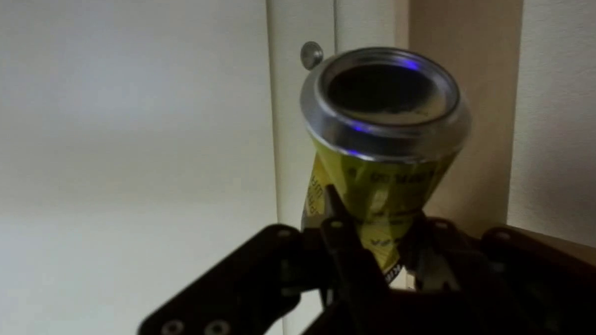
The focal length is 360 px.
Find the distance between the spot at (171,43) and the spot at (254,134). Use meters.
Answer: ~0.212 m
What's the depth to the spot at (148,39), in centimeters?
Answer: About 62.1 cm from the camera.
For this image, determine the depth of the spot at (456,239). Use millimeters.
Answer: 118 mm.
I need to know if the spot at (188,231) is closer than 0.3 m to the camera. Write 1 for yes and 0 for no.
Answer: 0
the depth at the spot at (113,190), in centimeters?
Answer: Roughly 66.1 cm.
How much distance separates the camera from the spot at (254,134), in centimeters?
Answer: Depth: 70.4 cm.
